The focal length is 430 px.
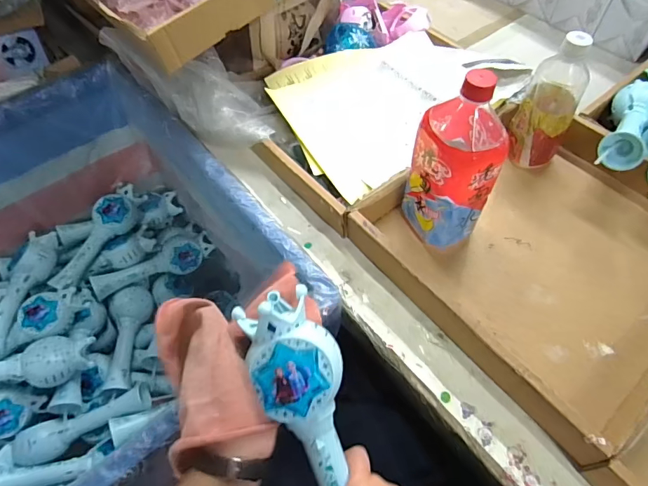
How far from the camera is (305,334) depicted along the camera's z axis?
352 mm

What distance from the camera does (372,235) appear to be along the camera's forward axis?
0.492m

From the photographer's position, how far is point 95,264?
85.5 cm

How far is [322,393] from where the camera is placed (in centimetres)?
34.7

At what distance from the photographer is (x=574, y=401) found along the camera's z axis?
0.434 metres

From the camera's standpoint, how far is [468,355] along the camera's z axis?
45.9cm

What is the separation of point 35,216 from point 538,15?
105.6 cm

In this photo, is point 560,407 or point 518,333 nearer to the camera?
point 560,407

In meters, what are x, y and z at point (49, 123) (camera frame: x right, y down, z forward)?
(-0.461, -0.203, 0.741)

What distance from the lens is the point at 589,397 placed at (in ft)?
1.430

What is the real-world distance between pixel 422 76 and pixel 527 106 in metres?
0.167

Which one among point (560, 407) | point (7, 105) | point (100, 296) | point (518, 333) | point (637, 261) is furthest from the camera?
point (100, 296)

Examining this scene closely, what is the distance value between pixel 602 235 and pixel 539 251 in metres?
0.103

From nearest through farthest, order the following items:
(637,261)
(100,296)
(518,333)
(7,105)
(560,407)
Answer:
(560,407)
(518,333)
(637,261)
(7,105)
(100,296)

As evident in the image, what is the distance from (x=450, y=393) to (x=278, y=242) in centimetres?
25.7

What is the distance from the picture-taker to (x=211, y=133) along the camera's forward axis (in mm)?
607

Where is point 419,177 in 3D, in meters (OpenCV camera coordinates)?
(0.111, -0.077, 0.487)

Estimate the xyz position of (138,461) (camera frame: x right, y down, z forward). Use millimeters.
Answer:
(-165, 195, 404)

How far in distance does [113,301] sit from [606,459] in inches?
31.69

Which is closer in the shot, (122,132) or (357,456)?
(357,456)

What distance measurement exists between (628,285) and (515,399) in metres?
0.212

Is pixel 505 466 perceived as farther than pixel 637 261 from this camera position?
No

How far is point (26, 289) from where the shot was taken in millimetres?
780
